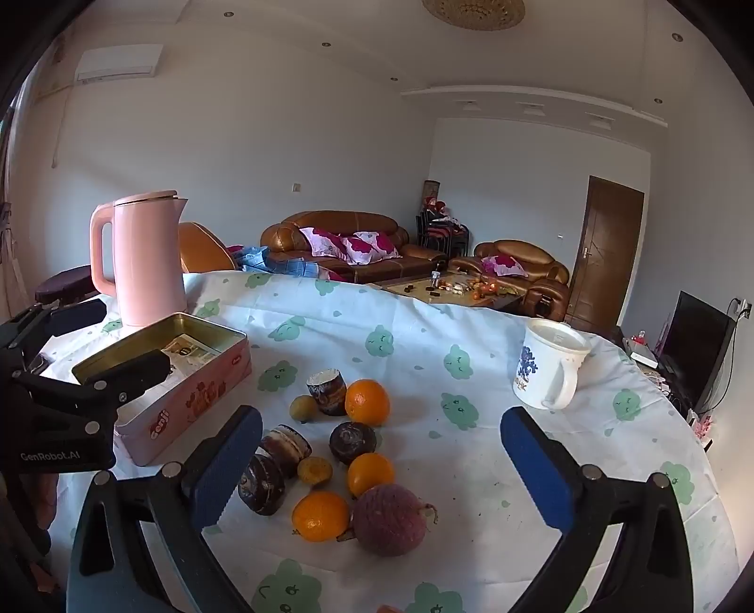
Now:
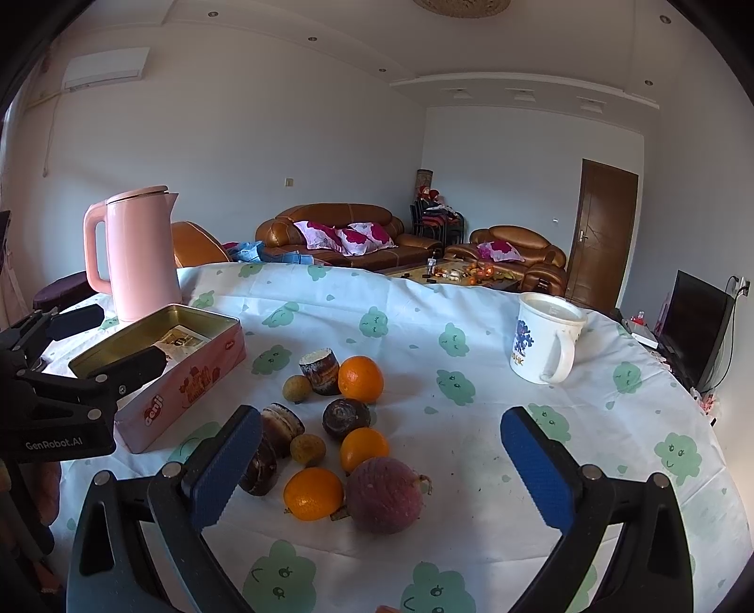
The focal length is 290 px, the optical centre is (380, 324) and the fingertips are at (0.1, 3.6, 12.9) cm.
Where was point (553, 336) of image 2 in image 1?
[557, 364]
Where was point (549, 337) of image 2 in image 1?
[553, 365]
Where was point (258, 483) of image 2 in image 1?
[267, 504]
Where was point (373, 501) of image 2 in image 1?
[381, 526]
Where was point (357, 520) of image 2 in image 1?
[363, 542]
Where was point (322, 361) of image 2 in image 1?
[330, 383]
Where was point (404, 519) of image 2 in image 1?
[409, 543]
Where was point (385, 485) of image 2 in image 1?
[393, 512]
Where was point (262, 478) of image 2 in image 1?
[270, 499]
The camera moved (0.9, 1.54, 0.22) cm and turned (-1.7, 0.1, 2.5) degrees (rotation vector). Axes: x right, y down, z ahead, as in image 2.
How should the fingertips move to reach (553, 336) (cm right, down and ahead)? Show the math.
Same point in image 1: (557, 364)
Lens distortion: too large to triangulate
Depth by eye ≈ 29.4 cm
Right of the camera ≈ 20.2 cm
Down from the camera ≈ 1.4 cm
Offset = (right, down, depth) - fingertips = (20.2, 1.4, 29.4) - (0.1, 3.6, 12.9) = (20.1, -2.2, 16.5) cm
Between the fingers? no
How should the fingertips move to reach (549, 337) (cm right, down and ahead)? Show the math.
Same point in image 1: (553, 365)
Lens distortion: too large to triangulate
Depth by eye ≈ 29.8 cm
Right of the camera ≈ 19.7 cm
Down from the camera ≈ 1.5 cm
Offset = (right, down, depth) - fingertips = (19.7, 1.5, 29.8) - (0.1, 3.6, 12.9) = (19.6, -2.1, 16.9) cm
Between the fingers? no
